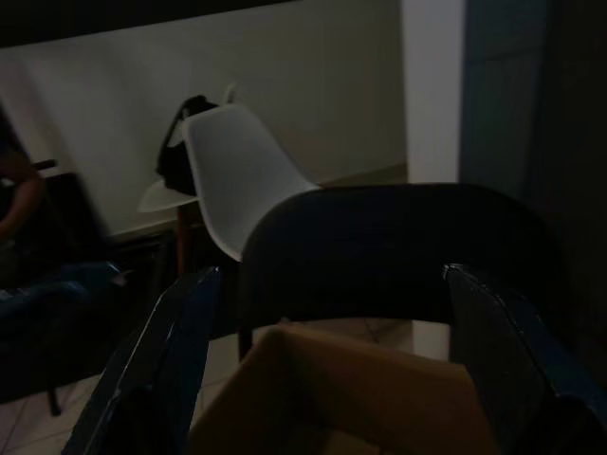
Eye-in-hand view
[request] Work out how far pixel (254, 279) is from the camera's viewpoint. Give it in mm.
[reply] 499 millimeters
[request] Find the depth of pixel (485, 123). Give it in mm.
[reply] 552 millimeters
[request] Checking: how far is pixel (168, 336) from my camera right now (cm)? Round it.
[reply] 7 centimeters
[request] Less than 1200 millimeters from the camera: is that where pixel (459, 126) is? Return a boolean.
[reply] true
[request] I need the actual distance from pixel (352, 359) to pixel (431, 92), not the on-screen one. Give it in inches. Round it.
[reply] 16 inches
